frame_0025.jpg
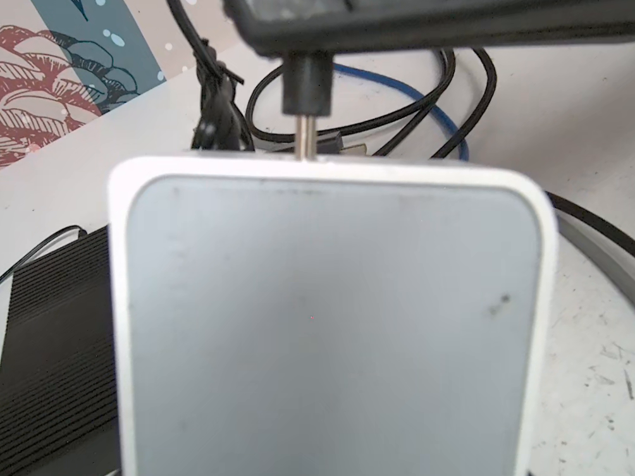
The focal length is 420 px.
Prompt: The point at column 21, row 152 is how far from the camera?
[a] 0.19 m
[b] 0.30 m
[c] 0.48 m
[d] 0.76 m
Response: [c]

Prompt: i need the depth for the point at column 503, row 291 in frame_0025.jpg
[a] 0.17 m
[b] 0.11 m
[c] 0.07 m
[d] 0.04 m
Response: [c]

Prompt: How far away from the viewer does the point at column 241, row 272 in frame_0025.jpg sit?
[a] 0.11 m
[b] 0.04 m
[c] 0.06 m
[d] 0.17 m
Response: [c]

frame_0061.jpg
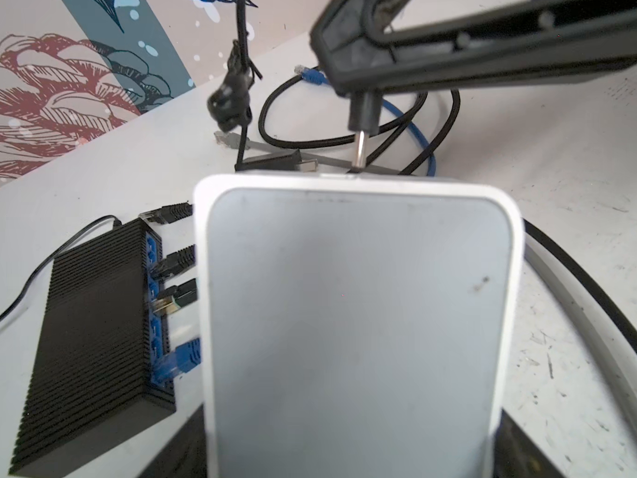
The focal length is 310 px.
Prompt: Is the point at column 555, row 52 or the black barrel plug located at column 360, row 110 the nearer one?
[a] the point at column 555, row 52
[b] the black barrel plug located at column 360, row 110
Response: [a]

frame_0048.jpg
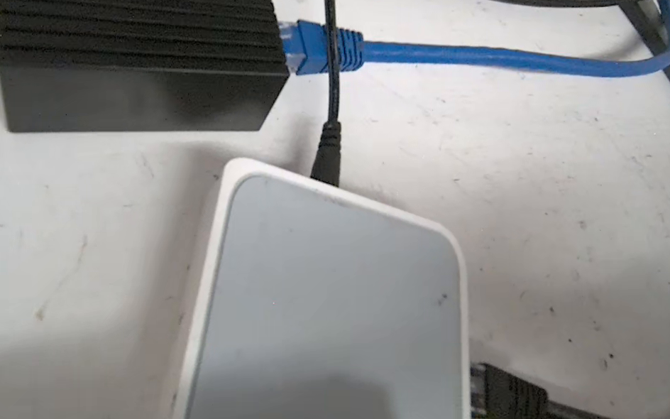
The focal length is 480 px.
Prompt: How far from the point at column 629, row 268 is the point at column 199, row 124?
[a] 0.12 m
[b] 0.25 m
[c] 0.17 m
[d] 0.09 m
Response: [c]

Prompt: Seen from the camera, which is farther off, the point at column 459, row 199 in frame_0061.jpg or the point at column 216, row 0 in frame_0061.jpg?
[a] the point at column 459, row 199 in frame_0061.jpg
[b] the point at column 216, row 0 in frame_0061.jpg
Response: [b]

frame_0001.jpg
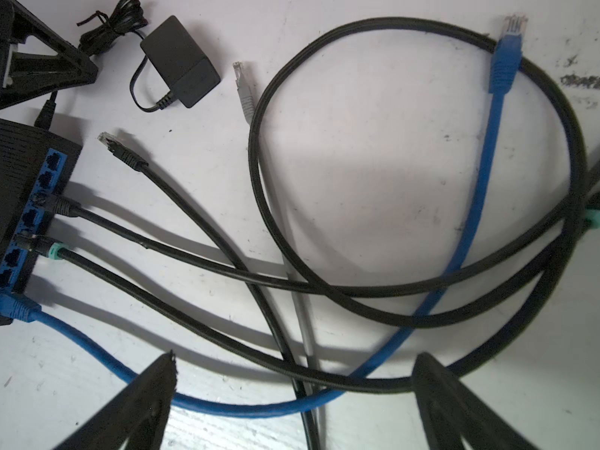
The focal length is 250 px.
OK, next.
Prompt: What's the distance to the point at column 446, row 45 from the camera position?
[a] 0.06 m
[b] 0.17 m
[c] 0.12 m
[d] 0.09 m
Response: [b]

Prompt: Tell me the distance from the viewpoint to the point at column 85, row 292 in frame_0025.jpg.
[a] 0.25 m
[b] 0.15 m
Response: [a]

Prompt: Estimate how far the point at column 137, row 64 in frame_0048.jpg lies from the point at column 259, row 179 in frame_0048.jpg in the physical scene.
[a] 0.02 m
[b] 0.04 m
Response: [b]

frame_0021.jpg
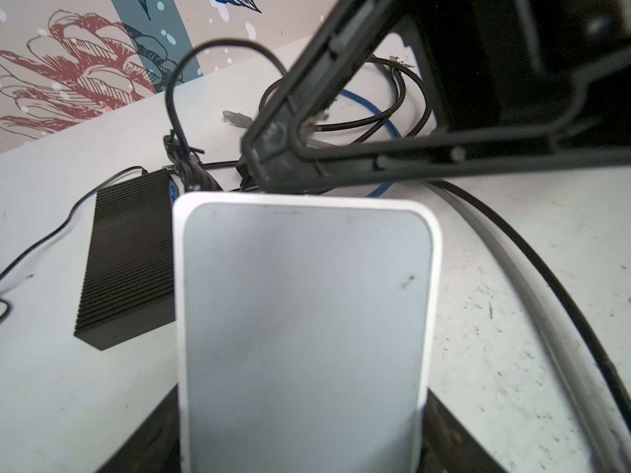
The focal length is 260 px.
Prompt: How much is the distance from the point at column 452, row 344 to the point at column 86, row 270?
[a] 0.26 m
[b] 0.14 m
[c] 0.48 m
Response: [a]

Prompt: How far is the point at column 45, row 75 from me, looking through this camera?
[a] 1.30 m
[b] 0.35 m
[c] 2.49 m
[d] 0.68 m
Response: [b]

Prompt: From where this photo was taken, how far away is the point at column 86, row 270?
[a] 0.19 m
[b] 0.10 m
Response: [a]

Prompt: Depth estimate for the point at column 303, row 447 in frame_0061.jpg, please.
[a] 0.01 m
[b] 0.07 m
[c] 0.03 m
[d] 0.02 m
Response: [b]

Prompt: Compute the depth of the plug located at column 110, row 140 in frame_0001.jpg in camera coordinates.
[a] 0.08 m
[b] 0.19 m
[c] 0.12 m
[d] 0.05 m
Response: [b]

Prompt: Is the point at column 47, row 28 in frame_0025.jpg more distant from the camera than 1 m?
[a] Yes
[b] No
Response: [b]

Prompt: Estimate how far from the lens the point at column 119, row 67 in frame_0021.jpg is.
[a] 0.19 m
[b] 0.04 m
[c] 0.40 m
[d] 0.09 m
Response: [c]

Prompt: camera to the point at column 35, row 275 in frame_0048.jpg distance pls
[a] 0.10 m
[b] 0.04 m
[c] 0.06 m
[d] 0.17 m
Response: [a]

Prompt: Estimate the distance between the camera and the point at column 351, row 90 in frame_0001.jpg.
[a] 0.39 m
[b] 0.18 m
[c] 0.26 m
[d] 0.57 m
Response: [b]

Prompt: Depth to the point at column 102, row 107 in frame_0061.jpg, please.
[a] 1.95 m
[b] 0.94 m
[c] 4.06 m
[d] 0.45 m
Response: [d]

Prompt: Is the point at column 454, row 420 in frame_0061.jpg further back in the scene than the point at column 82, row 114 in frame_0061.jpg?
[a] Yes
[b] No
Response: [b]

